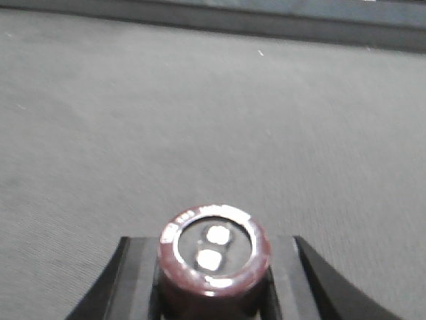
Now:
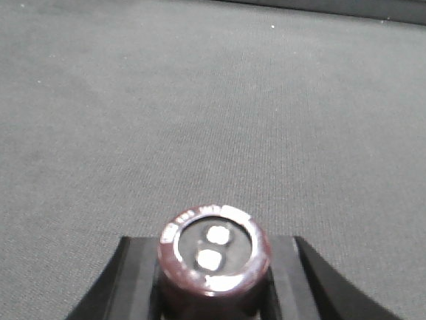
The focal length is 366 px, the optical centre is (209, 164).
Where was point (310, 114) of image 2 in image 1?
[303, 136]
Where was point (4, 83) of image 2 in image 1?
out of view
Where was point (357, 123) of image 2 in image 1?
[352, 144]
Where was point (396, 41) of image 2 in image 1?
[383, 66]
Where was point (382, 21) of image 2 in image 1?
[368, 48]
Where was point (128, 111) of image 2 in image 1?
[114, 135]
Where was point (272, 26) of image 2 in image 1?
[261, 53]
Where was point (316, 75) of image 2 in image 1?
[307, 99]
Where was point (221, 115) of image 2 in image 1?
[212, 138]
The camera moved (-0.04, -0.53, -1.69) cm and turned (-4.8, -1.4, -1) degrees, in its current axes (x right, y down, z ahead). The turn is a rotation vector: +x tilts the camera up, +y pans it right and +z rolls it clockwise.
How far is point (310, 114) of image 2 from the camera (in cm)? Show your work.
Match in image 1: (303, 136)
Lens distortion: small
With the camera's turn undone = (303, 136) rotated by (4.8, 1.4, 1) degrees = (314, 106)
Parallax in y = 106 - 114 = -8 px, too small to triangulate
Estimated depth ≈ 38.8 cm
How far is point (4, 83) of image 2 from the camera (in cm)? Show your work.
Match in image 1: out of view, so can't triangulate
Estimated depth ≈ 36.9 cm
